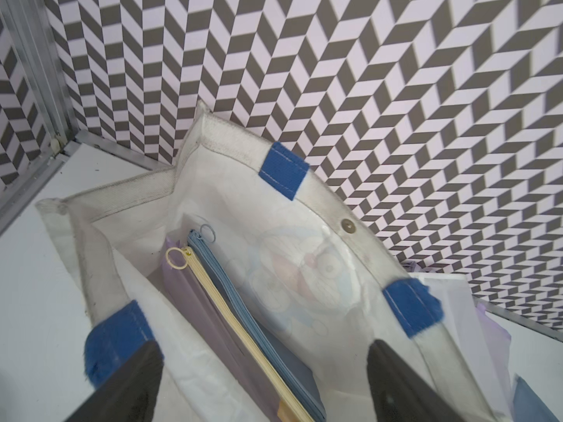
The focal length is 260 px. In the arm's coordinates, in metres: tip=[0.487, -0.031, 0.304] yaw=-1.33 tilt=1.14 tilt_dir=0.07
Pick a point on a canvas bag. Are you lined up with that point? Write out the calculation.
Canvas bag: at (281, 213)
Going straight down, the gripper lands at: (160, 387)
Error right in the picture: about 0.068 m
Error up in the picture: about 0.119 m
Picture right, in the arm's axes = (cos(yaw), sin(yaw)) = (cos(-1.33), sin(-1.33)) = (0.238, -0.971)
Picture up, in the arm's axes = (-sin(yaw), cos(yaw)) = (0.971, 0.238)
Move = error right * picture right + error up * picture up = 0.068 * (0.238, -0.971) + 0.119 * (0.971, 0.238) = (0.132, -0.038) m
New position = tip + move = (0.487, -0.031) + (0.132, -0.038) = (0.619, -0.069) m
Length of the move = sqrt(0.132^2 + (-0.038)^2) = 0.137 m
Lined up (within 0.02 m)? 0.137 >= 0.02, so no
